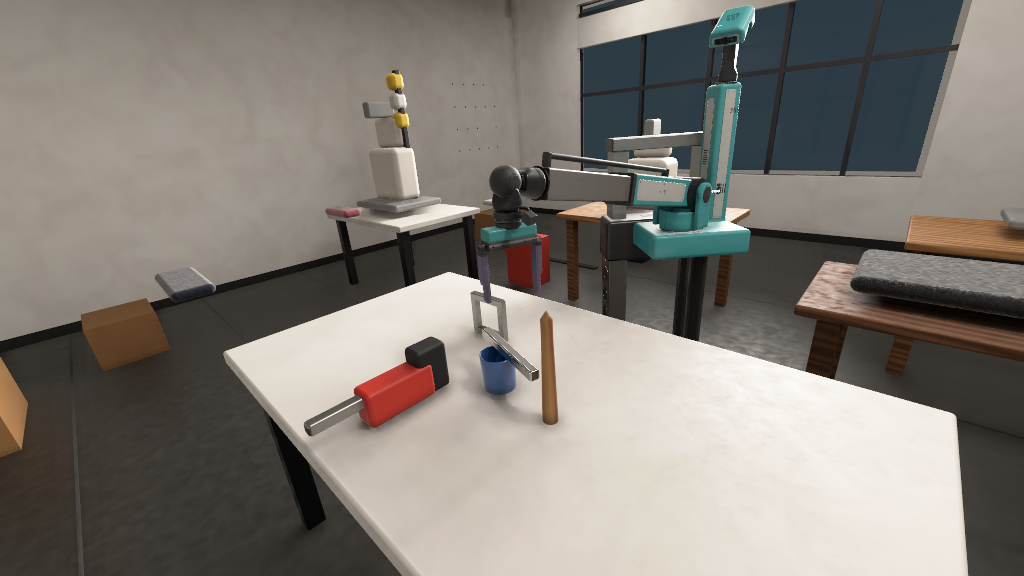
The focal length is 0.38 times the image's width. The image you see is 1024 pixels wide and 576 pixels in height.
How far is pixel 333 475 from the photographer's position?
2.647 ft

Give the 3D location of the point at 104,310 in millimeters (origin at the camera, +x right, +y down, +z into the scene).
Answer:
(-3055, 169, 3057)

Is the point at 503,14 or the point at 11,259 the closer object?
the point at 11,259

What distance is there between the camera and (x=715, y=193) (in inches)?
60.89

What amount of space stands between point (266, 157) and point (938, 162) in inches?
255.52

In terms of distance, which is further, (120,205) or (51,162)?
(120,205)

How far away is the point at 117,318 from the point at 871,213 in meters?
6.615

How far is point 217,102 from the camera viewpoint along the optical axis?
391.1cm

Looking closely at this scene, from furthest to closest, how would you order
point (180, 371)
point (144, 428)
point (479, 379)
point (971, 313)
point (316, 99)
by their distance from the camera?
point (316, 99)
point (180, 371)
point (144, 428)
point (971, 313)
point (479, 379)

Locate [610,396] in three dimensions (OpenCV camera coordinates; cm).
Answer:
(23.7, 26.1, 98.1)

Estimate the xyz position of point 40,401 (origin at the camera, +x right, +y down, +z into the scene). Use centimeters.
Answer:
(-293.0, 70.5, 253.4)

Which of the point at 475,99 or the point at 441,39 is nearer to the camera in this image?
the point at 441,39

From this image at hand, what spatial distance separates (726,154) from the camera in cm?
149.7

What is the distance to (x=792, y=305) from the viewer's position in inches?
121.24

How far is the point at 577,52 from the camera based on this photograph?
575.8 centimetres

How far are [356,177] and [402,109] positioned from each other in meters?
1.873

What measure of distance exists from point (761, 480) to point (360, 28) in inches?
222.65

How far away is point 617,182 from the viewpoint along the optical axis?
3.768 ft

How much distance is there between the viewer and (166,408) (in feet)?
7.786

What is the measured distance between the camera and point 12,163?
3096mm

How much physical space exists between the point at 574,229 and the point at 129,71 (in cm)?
397.5

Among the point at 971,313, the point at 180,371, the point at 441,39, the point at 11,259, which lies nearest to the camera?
the point at 971,313

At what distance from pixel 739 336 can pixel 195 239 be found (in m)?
4.859
